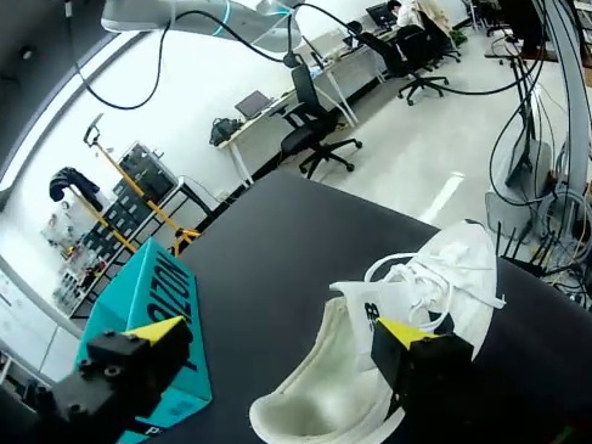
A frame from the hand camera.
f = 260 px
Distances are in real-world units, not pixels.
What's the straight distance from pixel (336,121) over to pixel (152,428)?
2.43 meters
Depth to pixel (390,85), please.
3.21 meters
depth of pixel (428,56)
2.01 meters
